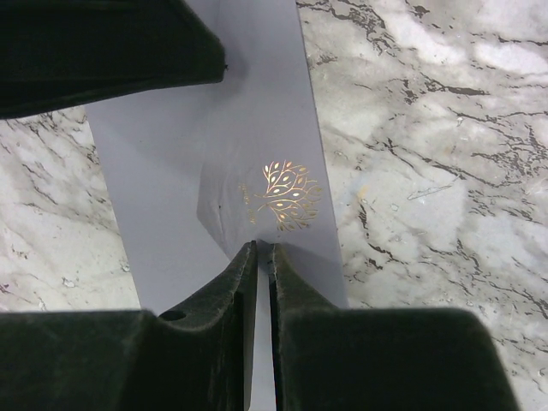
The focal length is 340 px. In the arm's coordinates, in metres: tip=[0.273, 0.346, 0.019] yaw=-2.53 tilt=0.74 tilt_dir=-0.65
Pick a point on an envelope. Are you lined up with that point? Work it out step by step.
Envelope: pixel (214, 167)
Where the gripper would land if it went straight down: (267, 248)
Offset right in the picture ≈ -0.024 m
Offset up in the picture ≈ 0.037 m
Picture right, in the arm's axes = (cos(yaw), sin(yaw)) = (cos(-2.53), sin(-2.53)) = (-0.819, -0.574)
Picture up, in the arm's axes = (-sin(yaw), cos(yaw)) = (0.574, -0.819)
Move = offset right * picture right + offset up * picture up = -0.024 * (-0.819, -0.574) + 0.037 * (0.574, -0.819) = (0.041, -0.017) m
Target = tip + move = (0.273, 0.346) + (0.041, -0.017) = (0.314, 0.329) m
Distance to move = sqrt(0.041^2 + (-0.017)^2) = 0.044 m
Lined up (within 0.02 m)? 0.044 >= 0.02, so no
